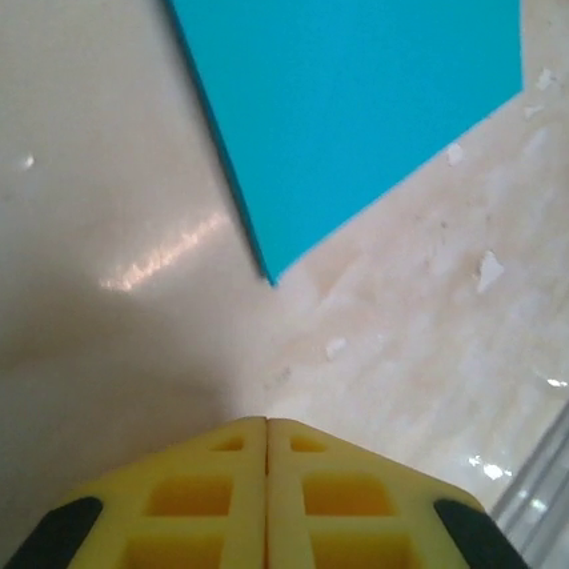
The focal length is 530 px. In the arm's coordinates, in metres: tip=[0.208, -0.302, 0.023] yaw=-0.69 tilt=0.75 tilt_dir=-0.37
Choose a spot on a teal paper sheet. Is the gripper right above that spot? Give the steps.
Teal paper sheet: at (347, 49)
Going straight down, the gripper lands at: (240, 426)
Offset right in the picture ≈ 0.024 m
Offset up in the picture ≈ 0.070 m
Picture right, in the arm's axes = (cos(yaw), sin(yaw)) = (cos(-0.69), sin(-0.69)) = (0.771, -0.637)
Picture up, in the arm's axes = (-sin(yaw), cos(yaw)) = (0.637, 0.771)
Move = offset right * picture right + offset up * picture up = 0.024 * (0.771, -0.637) + 0.070 * (0.637, 0.771) = (0.063, 0.039) m
Goal = tip + move = (0.208, -0.302) + (0.063, 0.039) = (0.271, -0.263) m
Length of the move = sqrt(0.063^2 + 0.039^2) = 0.074 m
Lined up (within 0.02 m)? 0.074 >= 0.02, so no
